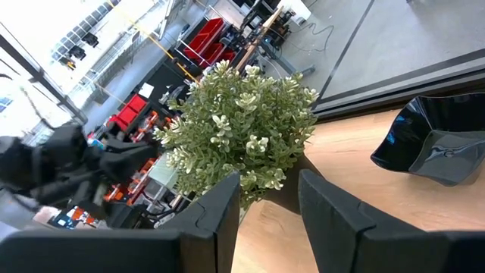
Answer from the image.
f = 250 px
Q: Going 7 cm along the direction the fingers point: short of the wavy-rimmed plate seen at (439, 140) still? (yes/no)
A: Yes.
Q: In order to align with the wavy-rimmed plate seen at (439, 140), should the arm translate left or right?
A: right
